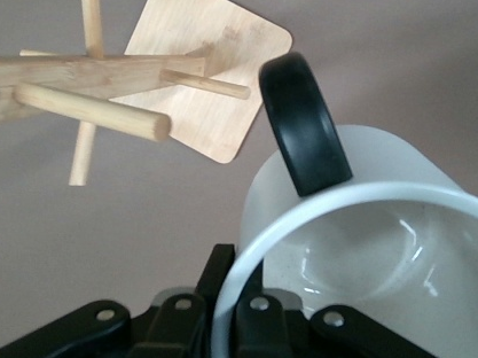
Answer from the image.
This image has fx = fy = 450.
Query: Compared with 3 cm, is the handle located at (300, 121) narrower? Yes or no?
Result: Yes
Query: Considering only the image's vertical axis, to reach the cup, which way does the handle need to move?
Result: down
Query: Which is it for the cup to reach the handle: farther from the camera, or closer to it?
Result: closer
